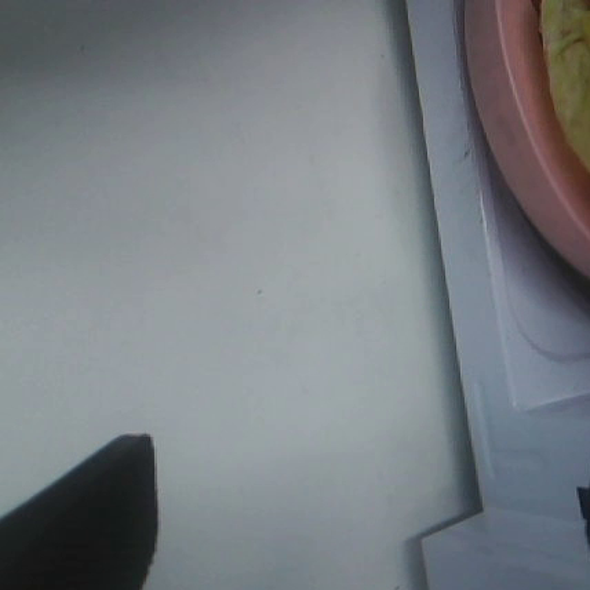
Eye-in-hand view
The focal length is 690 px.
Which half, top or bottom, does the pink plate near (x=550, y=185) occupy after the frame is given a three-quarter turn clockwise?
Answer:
top
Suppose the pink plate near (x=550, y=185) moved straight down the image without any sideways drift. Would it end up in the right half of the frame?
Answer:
yes
